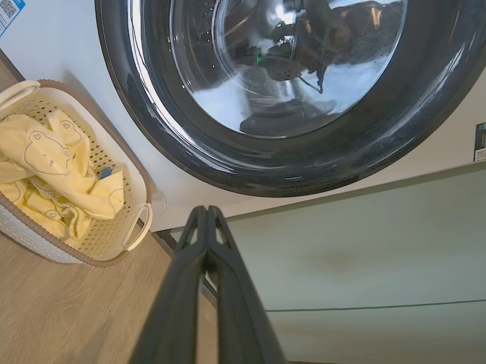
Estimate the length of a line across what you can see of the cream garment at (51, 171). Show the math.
True size ≈ 21.6 cm
Edges: (1, 121), (98, 218)
Size in the image = sqrt((98 - 1)^2 + (218 - 121)^2) = 137 px
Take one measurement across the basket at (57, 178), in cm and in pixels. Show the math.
True size ≈ 26.7 cm
Edges: (8, 236), (107, 121)
Size in the image = sqrt((107 - 8)^2 + (236 - 121)^2) = 152 px
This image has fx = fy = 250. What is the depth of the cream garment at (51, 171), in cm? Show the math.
Distance = focal length * true size / size in the image = 250 * 21.6 / 137 = 39.4 cm
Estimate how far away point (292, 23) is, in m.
0.352
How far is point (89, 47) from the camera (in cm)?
42.0
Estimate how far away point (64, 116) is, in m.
0.438
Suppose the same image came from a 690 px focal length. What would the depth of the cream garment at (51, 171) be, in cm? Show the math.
Distance = focal length * true size / size in the image = 690 * 21.6 / 137 = 108.8 cm
